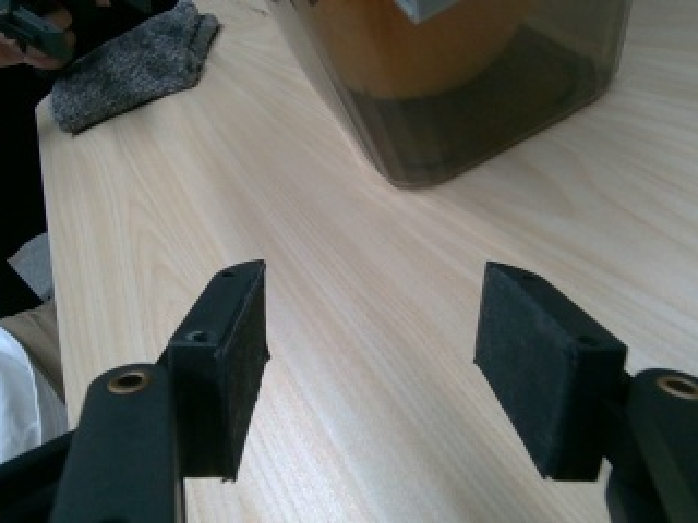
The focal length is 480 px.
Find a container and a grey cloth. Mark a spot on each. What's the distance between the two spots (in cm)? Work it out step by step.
Container: at (443, 77), depth ~ 18.6 cm
Grey cloth: at (145, 64), depth ~ 42.9 cm
Gap across the image ~ 23.7 cm
Depth gap = 42.9 - 18.6 = 24.3 cm
Total distance = sqrt(gap across the image**2 + depth gap**2) = sqrt(23.7**2 + 24.3**2) = 33.9 cm
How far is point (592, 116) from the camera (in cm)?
22.2
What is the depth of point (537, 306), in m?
0.080
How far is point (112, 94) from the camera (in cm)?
43.5
